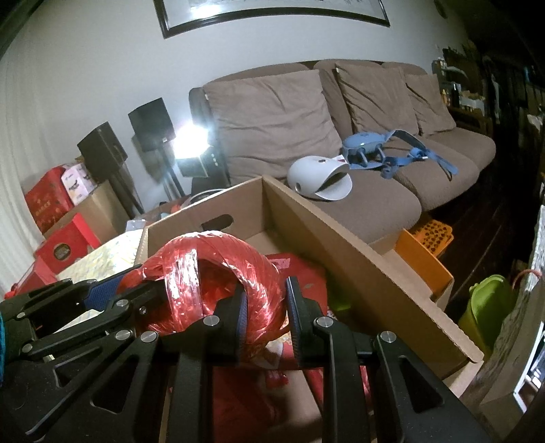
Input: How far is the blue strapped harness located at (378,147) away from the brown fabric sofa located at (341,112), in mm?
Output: Approx. 326 mm
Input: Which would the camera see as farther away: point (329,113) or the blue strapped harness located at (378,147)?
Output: Point (329,113)
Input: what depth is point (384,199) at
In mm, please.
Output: Approx. 582 mm
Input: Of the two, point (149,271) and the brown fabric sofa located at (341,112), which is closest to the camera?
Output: Point (149,271)
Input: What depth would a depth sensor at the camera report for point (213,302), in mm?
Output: Approx. 112 mm
